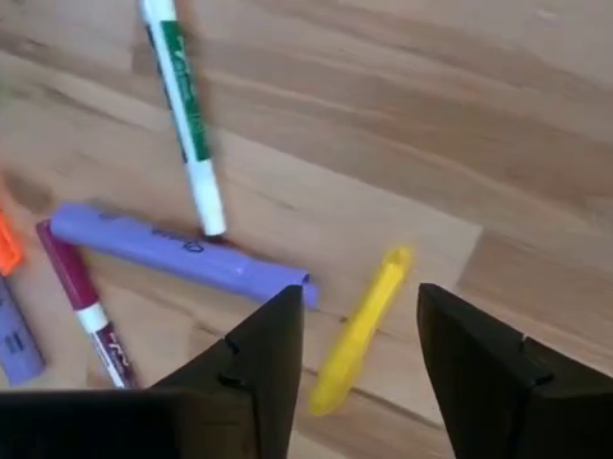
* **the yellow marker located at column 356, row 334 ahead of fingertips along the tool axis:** 4.0 cm
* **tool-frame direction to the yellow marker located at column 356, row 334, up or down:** down
